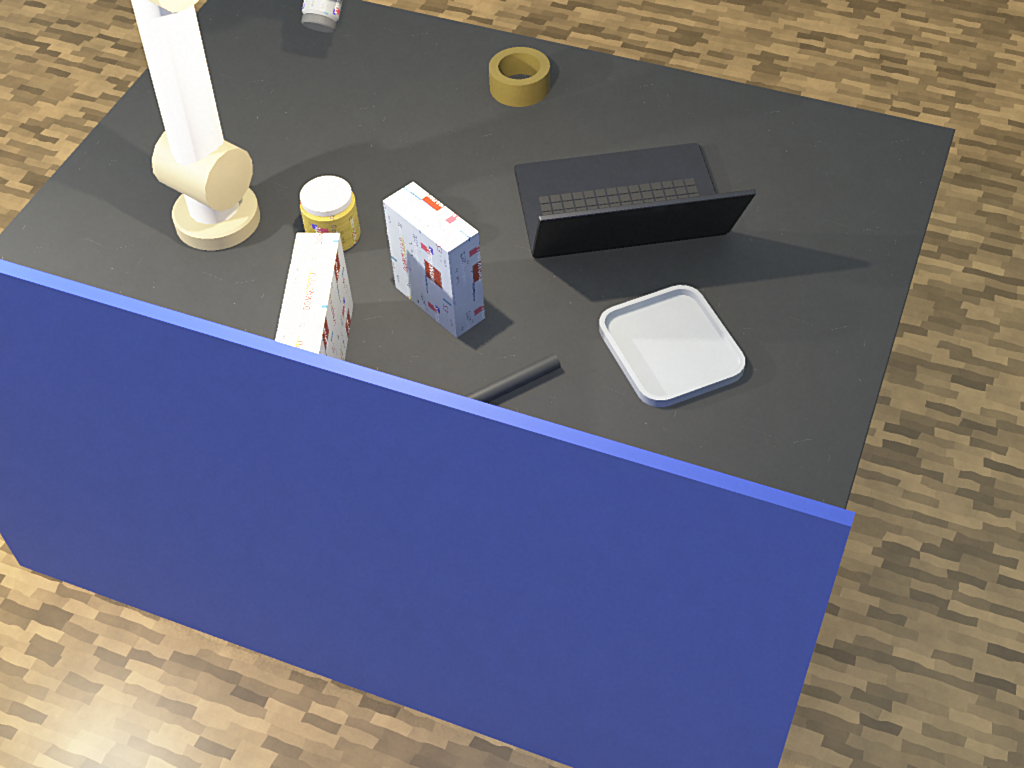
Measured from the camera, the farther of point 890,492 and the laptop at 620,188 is point 890,492.
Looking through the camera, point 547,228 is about 2.0m away.
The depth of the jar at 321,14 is 2.2m.
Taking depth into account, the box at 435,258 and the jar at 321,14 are 0.5m apart.
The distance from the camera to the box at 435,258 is 1.9m.
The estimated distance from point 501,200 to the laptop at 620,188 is 0.2m.
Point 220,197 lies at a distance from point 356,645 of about 0.8m.
